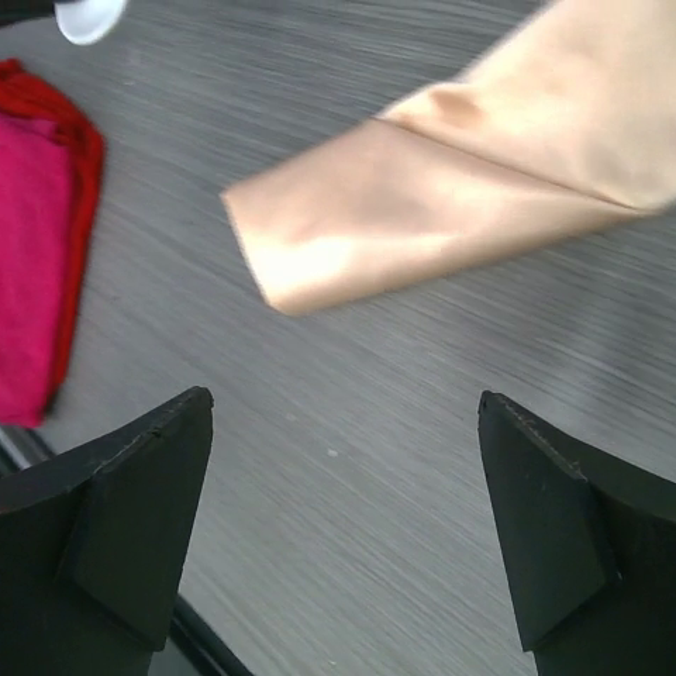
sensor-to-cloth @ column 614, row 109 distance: 0.20 m
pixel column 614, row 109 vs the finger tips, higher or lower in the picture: higher
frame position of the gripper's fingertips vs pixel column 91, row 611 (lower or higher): higher
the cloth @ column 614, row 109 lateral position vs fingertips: 0.10 m to the right
